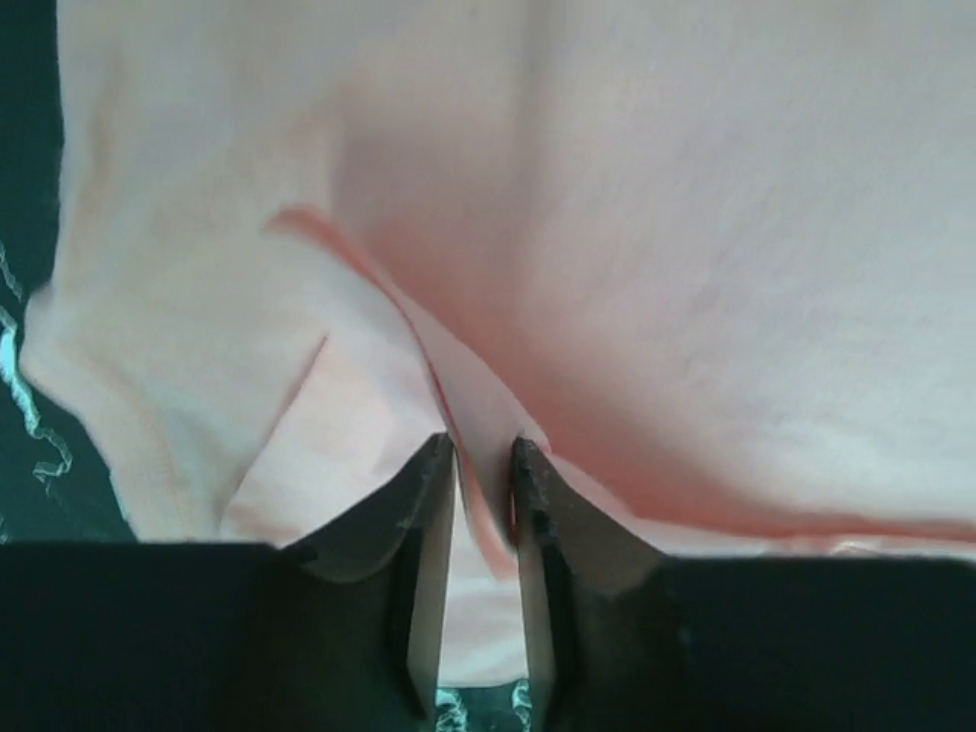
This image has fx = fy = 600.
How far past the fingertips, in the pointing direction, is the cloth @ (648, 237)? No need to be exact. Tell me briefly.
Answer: Roughly 0.06 m ahead of the tips.
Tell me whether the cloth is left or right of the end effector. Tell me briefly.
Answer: Easy: right.
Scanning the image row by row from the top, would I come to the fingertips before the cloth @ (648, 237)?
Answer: No.
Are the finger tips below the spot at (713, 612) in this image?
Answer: No.
